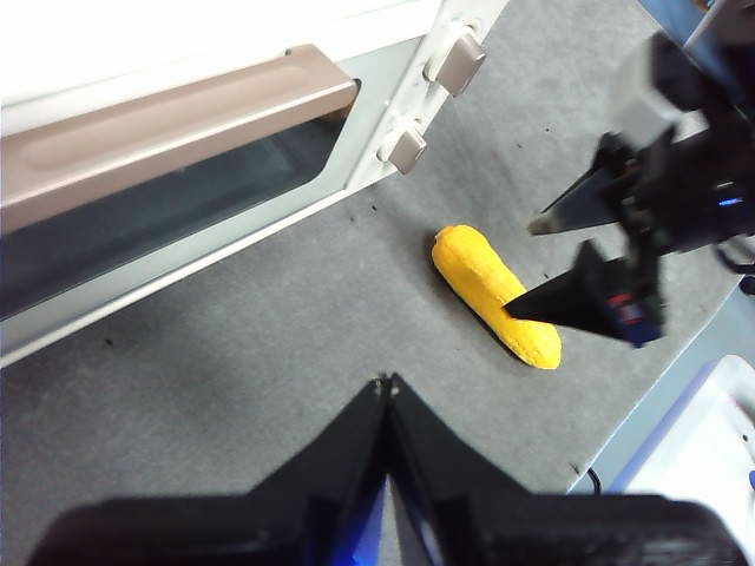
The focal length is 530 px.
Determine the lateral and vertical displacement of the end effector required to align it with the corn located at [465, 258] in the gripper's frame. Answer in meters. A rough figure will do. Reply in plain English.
In the gripper's frame, pointing the fingers straight at the corn located at [465, 258] calls for a shift of 0.06 m to the right and 0.05 m down.
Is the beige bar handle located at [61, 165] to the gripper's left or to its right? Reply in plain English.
Horizontally, the beige bar handle located at [61, 165] is offset from the gripper to the left.
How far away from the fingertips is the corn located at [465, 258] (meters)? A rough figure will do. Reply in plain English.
From the fingertips, the distance to the corn located at [465, 258] comes to 0.29 m.
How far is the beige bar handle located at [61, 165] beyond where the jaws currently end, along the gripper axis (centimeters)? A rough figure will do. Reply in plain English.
Looking down the gripper's axis, the fingertips are behind the beige bar handle located at [61, 165] by 5 cm.
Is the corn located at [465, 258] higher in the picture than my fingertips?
Yes.
